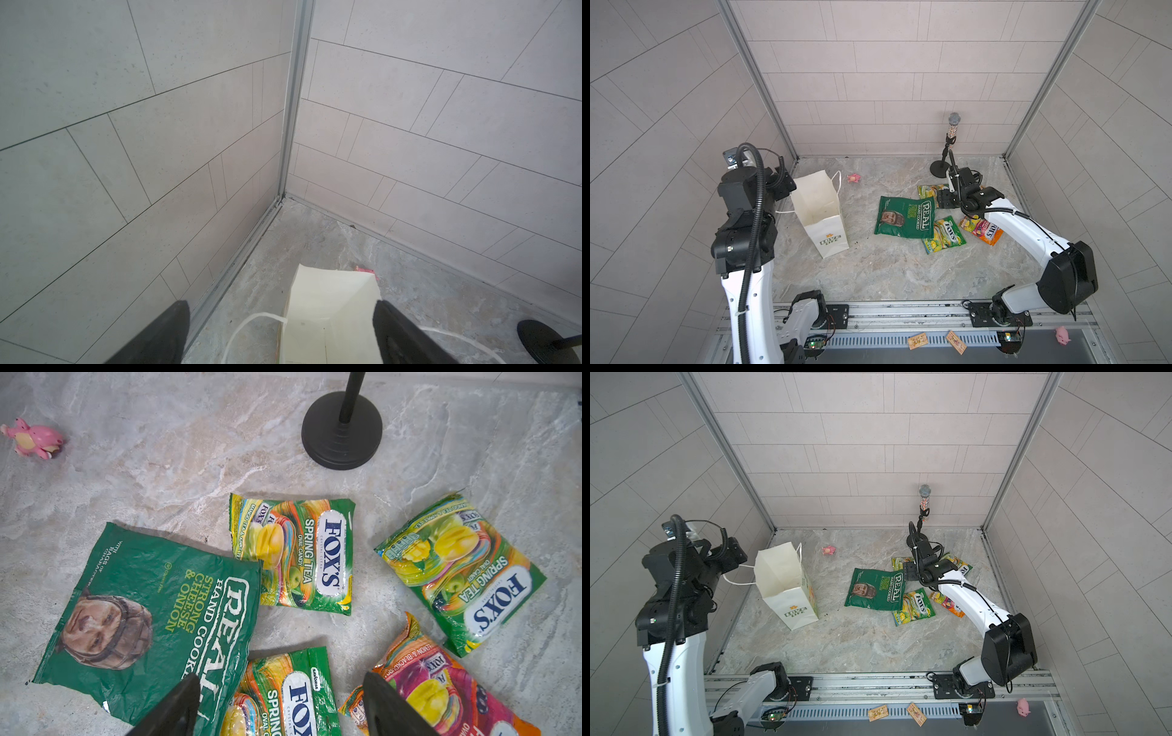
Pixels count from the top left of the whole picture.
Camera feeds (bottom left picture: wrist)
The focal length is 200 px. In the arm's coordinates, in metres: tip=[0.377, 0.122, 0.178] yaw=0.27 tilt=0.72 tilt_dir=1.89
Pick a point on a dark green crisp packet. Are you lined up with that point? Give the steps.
Dark green crisp packet: at (151, 612)
Where the gripper would land if lowered vertically: (289, 644)
Error right in the image ≈ -0.167 m
Error up in the image ≈ 0.035 m
Image right, in the arm's axes = (cos(yaw), sin(yaw)) = (cos(0.27), sin(0.27)) = (0.964, 0.267)
Image up, in the arm's axes = (-sin(yaw), cos(yaw)) = (-0.267, 0.964)
Move = error right × image right + error up × image up = -0.167 × (0.964, 0.267) + 0.035 × (-0.267, 0.964) = (-0.170, -0.011) m
Goal = tip + move = (0.377, 0.122) + (-0.170, -0.011) = (0.207, 0.111) m
Distance to move = √((-0.170)² + (-0.011)²) = 0.170 m
Lined up (within 0.02 m)? 0.170 ≥ 0.02, so no
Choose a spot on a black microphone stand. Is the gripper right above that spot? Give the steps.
Black microphone stand: at (342, 432)
Where the gripper would land if lowered vertically: (289, 644)
Error right in the image ≈ 0.075 m
Error up in the image ≈ 0.267 m
Image right, in the arm's axes = (cos(yaw), sin(yaw)) = (cos(0.27), sin(0.27)) = (0.964, 0.267)
Image up, in the arm's axes = (-sin(yaw), cos(yaw)) = (-0.267, 0.964)
Move = error right × image right + error up × image up = 0.075 × (0.964, 0.267) + 0.267 × (-0.267, 0.964) = (0.001, 0.277) m
Goal = tip + move = (0.377, 0.122) + (0.001, 0.277) = (0.378, 0.399) m
Distance to move = √(0.001² + 0.277²) = 0.277 m
Lined up (within 0.02 m)? 0.277 ≥ 0.02, so no
